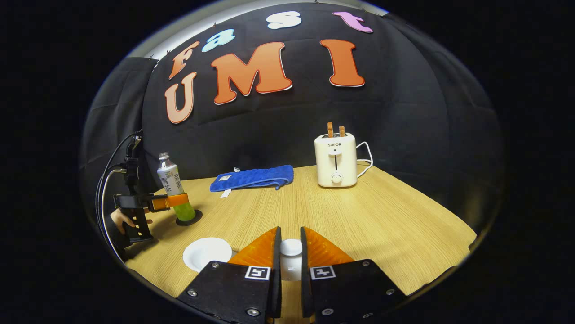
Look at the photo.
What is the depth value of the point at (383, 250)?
It's about 0.146 metres away.
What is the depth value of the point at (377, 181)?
It's about 0.385 metres away.
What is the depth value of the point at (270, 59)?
It's about 0.479 metres away.
